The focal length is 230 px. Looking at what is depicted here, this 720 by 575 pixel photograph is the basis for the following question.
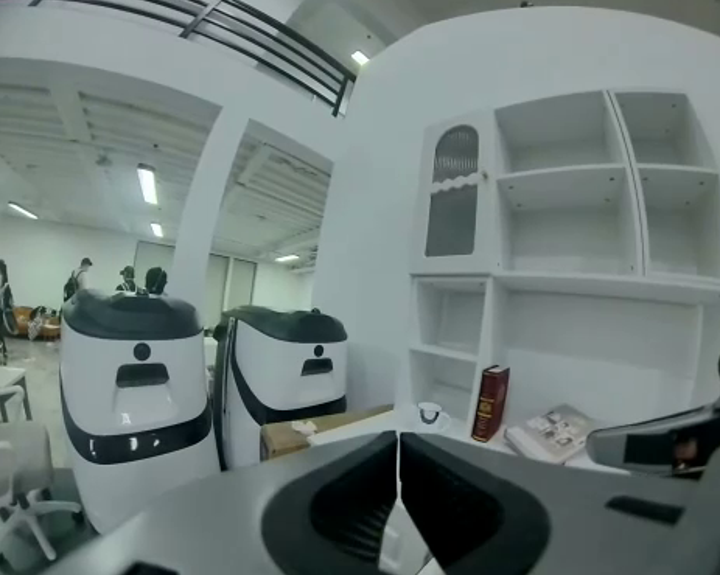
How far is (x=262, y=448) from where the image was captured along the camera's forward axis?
710 millimetres

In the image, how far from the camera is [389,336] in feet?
4.064

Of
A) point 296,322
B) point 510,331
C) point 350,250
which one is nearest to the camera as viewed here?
point 510,331

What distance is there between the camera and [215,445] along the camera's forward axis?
825mm

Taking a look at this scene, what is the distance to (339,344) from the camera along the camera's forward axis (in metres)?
1.154

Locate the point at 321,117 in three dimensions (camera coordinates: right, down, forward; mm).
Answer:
(-388, -1547, 1951)

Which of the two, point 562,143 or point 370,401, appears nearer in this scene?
point 562,143

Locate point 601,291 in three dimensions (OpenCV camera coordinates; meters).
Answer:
(0.718, -0.011, 0.494)

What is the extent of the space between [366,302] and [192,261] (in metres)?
1.145

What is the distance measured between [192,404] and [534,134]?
1.681 m

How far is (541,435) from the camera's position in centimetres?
45.8

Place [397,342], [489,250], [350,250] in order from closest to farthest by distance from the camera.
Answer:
1. [489,250]
2. [397,342]
3. [350,250]

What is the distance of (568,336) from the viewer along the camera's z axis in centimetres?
60.4

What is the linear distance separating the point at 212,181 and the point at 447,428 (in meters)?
1.910

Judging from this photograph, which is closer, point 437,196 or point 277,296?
point 437,196

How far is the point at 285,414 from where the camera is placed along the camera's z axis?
0.910 meters

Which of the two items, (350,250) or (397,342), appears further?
(350,250)

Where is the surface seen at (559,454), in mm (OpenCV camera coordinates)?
(497, 421, 377)

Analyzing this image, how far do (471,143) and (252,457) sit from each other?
1562mm

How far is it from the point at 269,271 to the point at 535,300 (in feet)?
17.726

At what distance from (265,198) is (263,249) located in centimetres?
190.1

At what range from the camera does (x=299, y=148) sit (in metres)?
1.907

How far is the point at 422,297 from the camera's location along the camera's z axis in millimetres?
863
